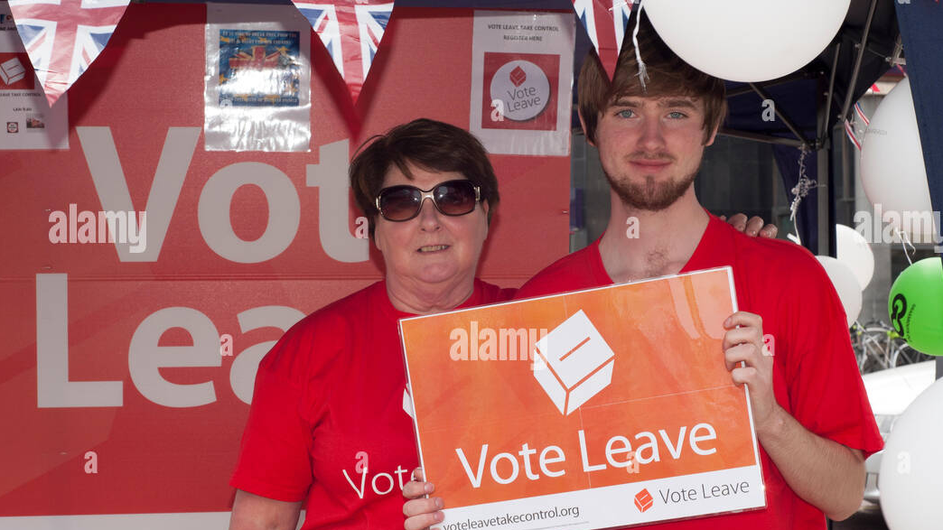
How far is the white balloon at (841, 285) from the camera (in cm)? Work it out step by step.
Opposite edges: (821, 255), (854, 324)
Real span ≈ 36.0 cm
Apparent span = √((854 - 821)² + (324 - 255)²) = 76 px
Focal length ≈ 1040 px
Distance = focal length × real span / apparent span = 1040 × 36.0 / 76 = 492.6 cm
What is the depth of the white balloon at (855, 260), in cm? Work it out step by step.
Opposite edges: (835, 228), (873, 274)
Real span ≈ 31.4 cm
Apparent span = √((873 - 835)² + (274 - 228)²) = 60 px
Distance = focal length × real span / apparent span = 1040 × 31.4 / 60 = 544.3 cm
